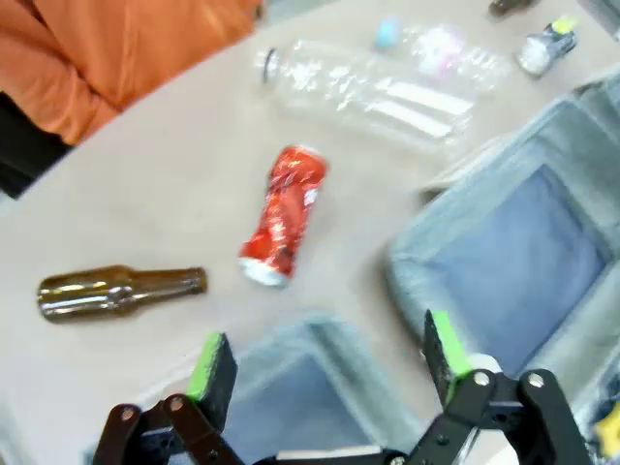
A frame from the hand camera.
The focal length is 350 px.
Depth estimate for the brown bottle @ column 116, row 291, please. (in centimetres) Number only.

29.6

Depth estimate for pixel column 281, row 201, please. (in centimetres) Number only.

31.9

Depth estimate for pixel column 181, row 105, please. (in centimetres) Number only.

39.6

